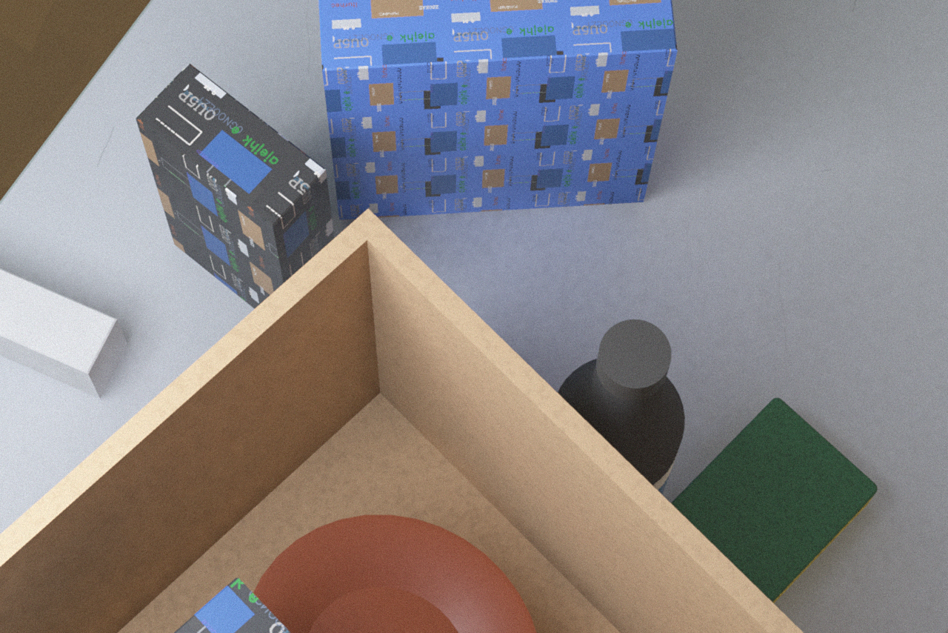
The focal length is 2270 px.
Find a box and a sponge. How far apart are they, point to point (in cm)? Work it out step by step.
Box: pixel (233, 187), depth: about 103.0 cm
Sponge: pixel (775, 498), depth: about 112.6 cm
Offset across the image: about 29.9 cm
Depth offset = 112.6 - 103.0 = 9.6 cm
Straight-line distance = sqrt(offset across the image^2 + depth offset^2) = sqrt(29.9^2 + 9.6^2) = 31.4 cm
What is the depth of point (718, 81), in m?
1.230
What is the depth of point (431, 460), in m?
1.154
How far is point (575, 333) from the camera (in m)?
1.181
